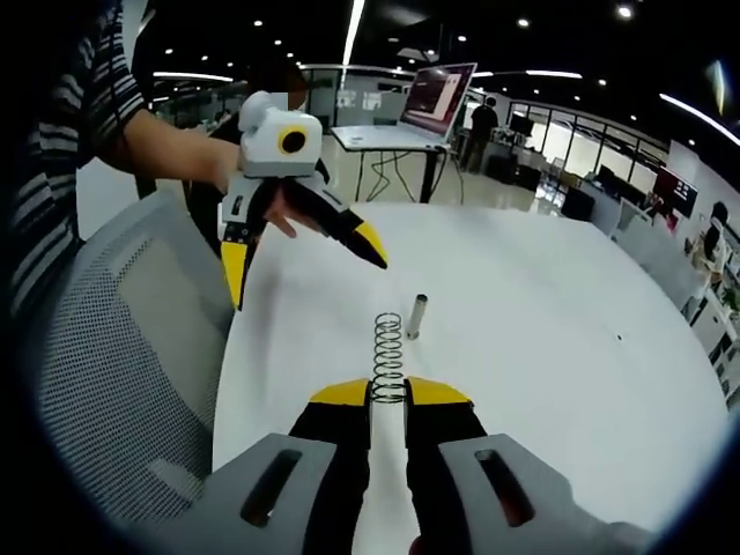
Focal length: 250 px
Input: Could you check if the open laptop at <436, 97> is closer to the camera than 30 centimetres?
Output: No.
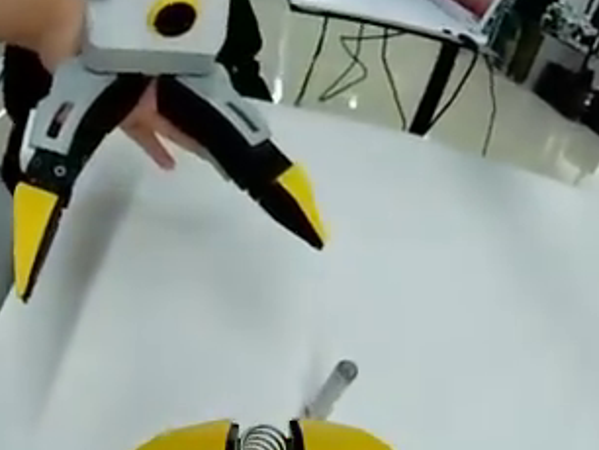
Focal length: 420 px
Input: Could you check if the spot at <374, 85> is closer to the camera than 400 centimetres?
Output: Yes.
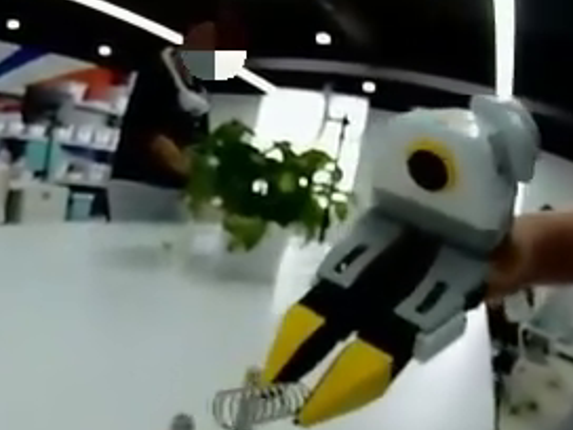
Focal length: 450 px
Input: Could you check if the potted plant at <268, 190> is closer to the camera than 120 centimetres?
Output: Yes.
